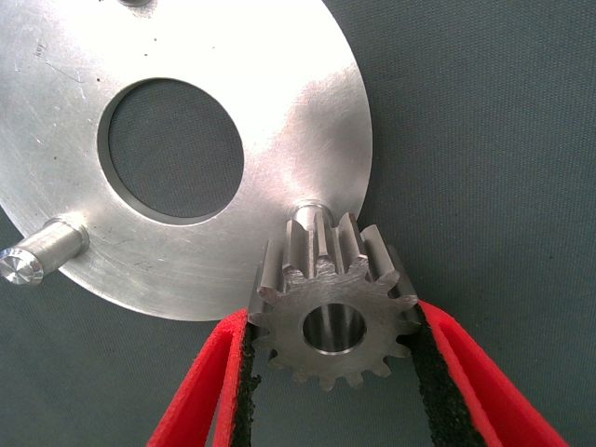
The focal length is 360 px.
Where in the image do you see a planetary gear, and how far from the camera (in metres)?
(320, 269), 0.078 metres

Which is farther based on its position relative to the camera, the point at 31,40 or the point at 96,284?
the point at 96,284

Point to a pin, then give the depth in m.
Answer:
(304, 210), 0.125 m

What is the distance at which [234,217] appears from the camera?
0.432 ft

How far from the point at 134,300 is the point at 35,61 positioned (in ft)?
0.296

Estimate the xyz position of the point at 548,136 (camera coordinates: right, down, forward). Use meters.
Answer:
(0.088, -0.033, 0.126)

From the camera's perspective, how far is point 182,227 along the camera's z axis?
0.439 feet

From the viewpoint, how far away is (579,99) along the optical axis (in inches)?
4.78

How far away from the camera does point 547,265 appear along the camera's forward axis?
0.146 m

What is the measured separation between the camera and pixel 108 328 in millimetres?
159

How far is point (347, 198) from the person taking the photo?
128 mm

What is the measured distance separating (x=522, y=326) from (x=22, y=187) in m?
0.208

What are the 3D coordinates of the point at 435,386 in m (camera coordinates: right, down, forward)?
(0.029, 0.033, 0.076)

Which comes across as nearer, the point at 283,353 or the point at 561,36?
the point at 283,353

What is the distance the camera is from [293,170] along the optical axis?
0.125m

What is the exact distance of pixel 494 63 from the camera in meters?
0.117

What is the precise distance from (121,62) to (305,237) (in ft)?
0.268

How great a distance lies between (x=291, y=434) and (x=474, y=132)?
0.164m
